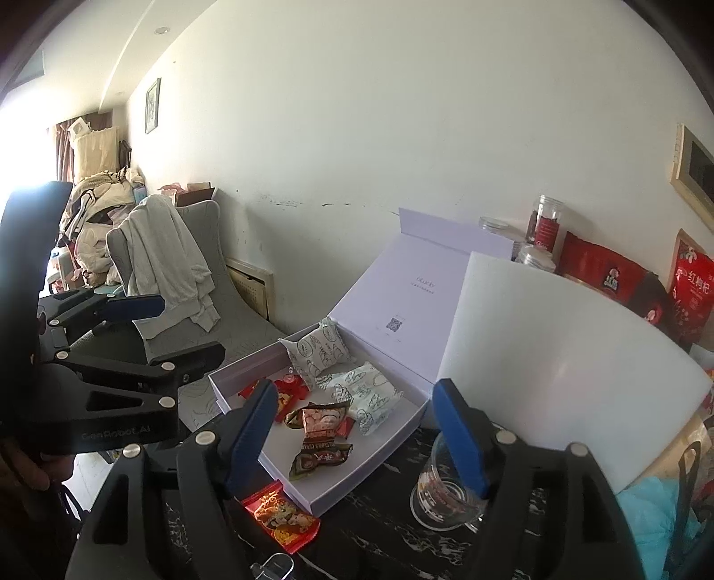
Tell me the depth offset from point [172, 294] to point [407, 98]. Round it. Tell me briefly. Looks like -0.28 m.
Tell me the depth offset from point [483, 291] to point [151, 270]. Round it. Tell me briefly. Looks like 0.41 m.
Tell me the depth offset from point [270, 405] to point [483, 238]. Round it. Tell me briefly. Looks like 0.30 m.
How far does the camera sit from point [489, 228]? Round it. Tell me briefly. Looks like 0.45 m.
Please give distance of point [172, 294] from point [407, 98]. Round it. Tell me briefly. roughly 0.86 m
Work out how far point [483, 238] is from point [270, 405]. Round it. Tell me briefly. Around 0.41 m.
